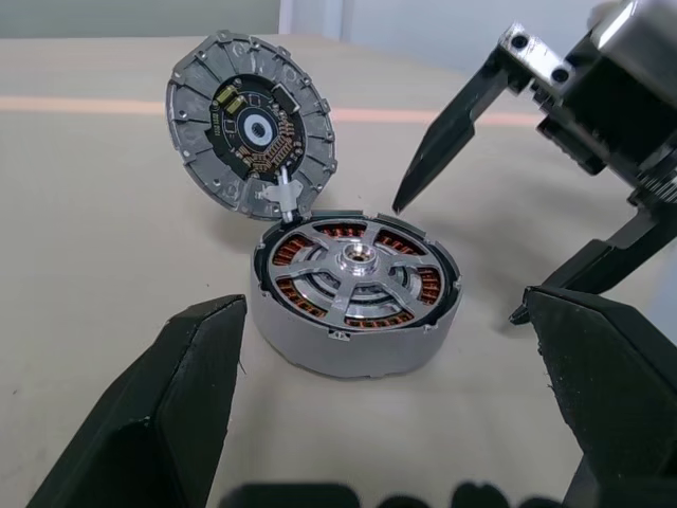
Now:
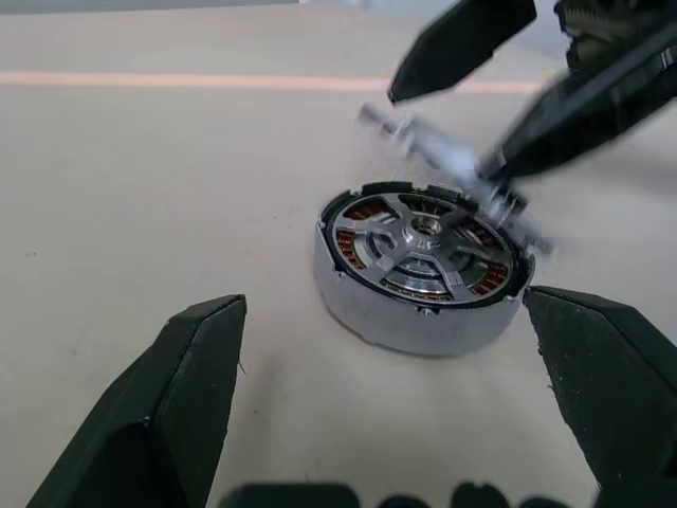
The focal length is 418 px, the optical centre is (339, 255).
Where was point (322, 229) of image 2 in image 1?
moved
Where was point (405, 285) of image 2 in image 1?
moved
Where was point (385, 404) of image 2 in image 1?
[356, 444]
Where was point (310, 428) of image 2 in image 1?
[281, 470]
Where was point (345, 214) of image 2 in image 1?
moved
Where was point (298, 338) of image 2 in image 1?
[271, 376]
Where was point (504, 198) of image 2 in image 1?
moved
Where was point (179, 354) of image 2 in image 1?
on the gripper
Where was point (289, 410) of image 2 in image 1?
[260, 451]
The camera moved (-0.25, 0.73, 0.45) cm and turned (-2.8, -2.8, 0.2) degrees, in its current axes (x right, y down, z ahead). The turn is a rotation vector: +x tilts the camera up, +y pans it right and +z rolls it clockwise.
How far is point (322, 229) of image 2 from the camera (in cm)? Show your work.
In image 1: it moved, so can't triangulate
Depth: about 17.0 cm
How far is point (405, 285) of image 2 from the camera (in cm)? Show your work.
In image 1: it moved, so can't triangulate
Depth: about 15.0 cm
